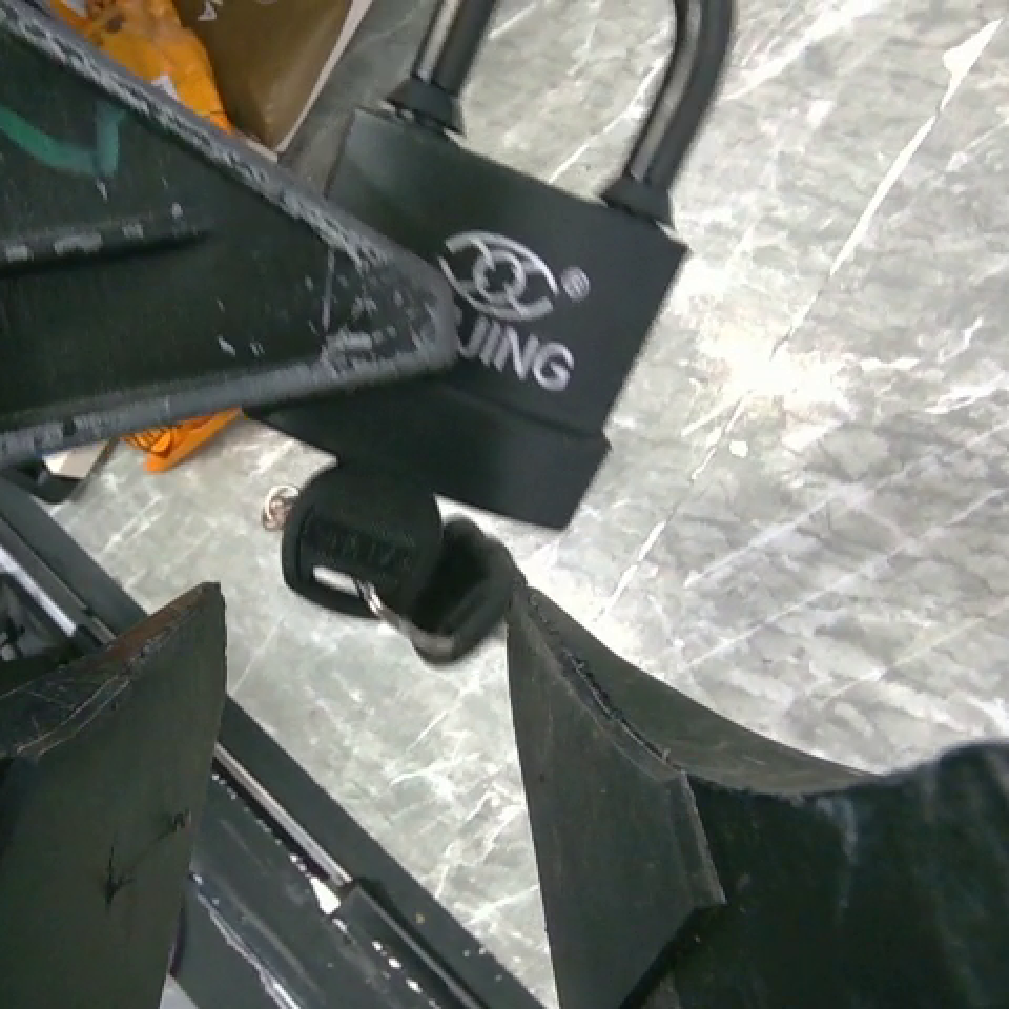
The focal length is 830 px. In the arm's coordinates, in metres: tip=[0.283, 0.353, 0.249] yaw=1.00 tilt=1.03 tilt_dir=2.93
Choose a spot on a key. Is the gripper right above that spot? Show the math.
Key: at (362, 530)
Going straight down, the gripper lands at: (364, 602)
Error right in the picture ≈ 0.007 m
Error up in the picture ≈ 0.013 m
Picture right, in the arm's axes = (cos(yaw), sin(yaw)) = (cos(1.00), sin(1.00)) = (0.540, 0.841)
Picture up, in the arm's axes = (-sin(yaw), cos(yaw)) = (-0.841, 0.540)
Move = error right × picture right + error up × picture up = 0.007 × (0.540, 0.841) + 0.013 × (-0.841, 0.540) = (-0.007, 0.013) m
Goal = tip + move = (0.283, 0.353) + (-0.007, 0.013) = (0.276, 0.366) m
Length of the move = √((-0.007)² + 0.013²) = 0.015 m
Lined up (within 0.02 m)? 0.015 < 0.02, so yes
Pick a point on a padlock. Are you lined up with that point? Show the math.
Padlock: at (558, 274)
Going straight down, the gripper lands at: (364, 602)
Error right in the picture ≈ 0.044 m
Error up in the picture ≈ 0.047 m
Picture right, in the arm's axes = (cos(yaw), sin(yaw)) = (cos(1.00), sin(1.00)) = (0.540, 0.841)
Picture up, in the arm's axes = (-sin(yaw), cos(yaw)) = (-0.841, 0.540)
Move = error right × picture right + error up × picture up = 0.044 × (0.540, 0.841) + 0.047 × (-0.841, 0.540) = (-0.016, 0.062) m
Goal = tip + move = (0.283, 0.353) + (-0.016, 0.062) = (0.267, 0.415) m
Length of the move = √((-0.016)² + 0.062²) = 0.064 m
Lined up (within 0.02 m)? 0.064 ≥ 0.02, so no
